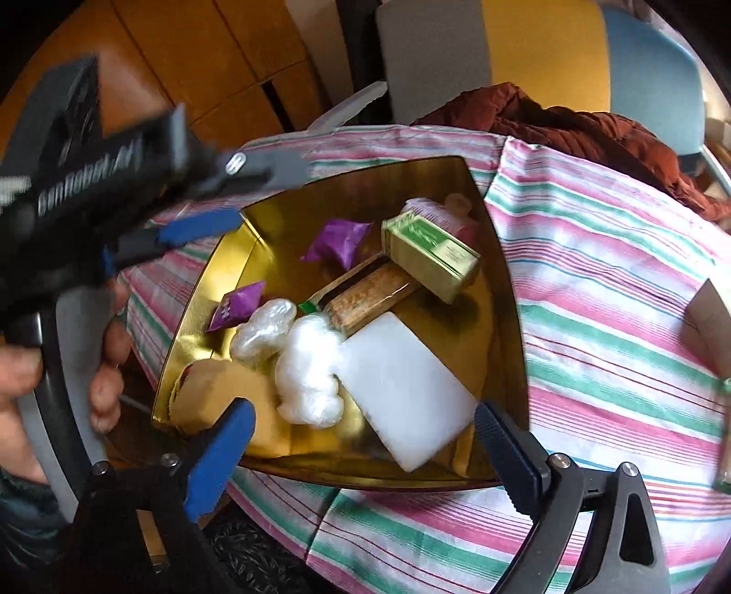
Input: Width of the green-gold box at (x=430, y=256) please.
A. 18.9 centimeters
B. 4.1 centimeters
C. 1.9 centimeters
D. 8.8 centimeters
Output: B
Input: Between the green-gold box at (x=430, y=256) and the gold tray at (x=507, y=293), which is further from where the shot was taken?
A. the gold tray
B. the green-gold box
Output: B
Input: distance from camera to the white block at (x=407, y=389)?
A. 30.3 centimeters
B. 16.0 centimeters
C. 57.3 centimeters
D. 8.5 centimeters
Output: B
